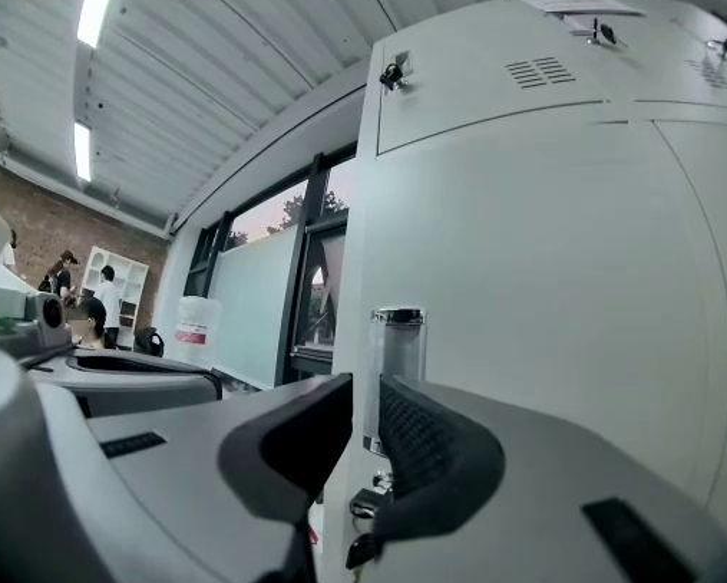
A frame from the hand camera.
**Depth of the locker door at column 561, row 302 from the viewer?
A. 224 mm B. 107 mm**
B.

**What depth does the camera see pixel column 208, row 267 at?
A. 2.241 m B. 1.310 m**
A.

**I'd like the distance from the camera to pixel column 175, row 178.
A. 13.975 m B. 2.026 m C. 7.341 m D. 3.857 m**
B.

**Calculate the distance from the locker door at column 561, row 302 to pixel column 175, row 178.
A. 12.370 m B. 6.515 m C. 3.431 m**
C.

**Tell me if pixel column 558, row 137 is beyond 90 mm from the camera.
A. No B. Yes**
B.

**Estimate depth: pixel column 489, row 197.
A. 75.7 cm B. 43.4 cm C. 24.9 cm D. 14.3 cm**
D.

